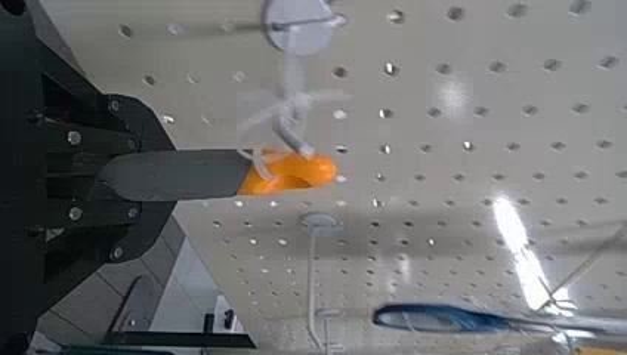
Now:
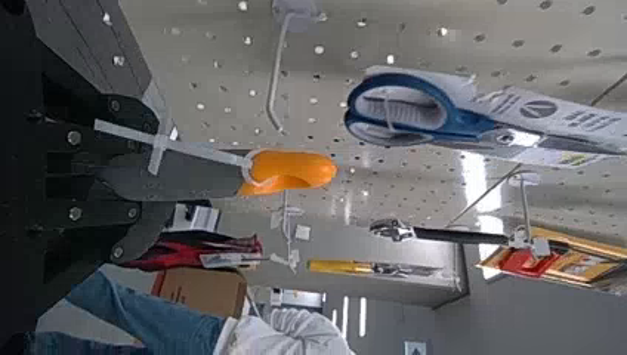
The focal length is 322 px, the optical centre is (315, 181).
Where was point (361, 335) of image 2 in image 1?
out of view
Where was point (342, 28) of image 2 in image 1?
[359, 229]
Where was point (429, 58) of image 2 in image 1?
[437, 238]
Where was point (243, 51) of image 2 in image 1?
[280, 247]
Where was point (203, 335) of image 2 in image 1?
out of view
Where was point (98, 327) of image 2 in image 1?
out of view
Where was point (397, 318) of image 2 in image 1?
out of view
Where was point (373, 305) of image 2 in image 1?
out of view
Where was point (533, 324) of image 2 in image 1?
out of view
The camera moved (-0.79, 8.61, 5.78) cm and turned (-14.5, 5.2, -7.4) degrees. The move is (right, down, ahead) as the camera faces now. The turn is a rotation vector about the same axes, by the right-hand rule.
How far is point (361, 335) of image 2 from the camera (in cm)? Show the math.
In image 1: out of view, so can't triangulate
Estimated depth ≈ 377.4 cm
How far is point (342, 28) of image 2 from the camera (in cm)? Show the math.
In image 1: (359, 229)
Lens distortion: small
With the camera's turn undone = (359, 229) rotated by (14.5, -5.2, 7.4) degrees = (328, 150)
Disparity in y = 150 − 28 = 122 px
Pixels from centre = 150 − 181 = -31 px
Depth = (focal length × move down − pixels from centre × move ahead) ÷ disparity = (322 × 8.61 − (-31) × 5.78) ÷ 122 = (2772.42 − (-179.18)) ÷ 122 = 2951.6 ÷ 122 = 24.2 cm
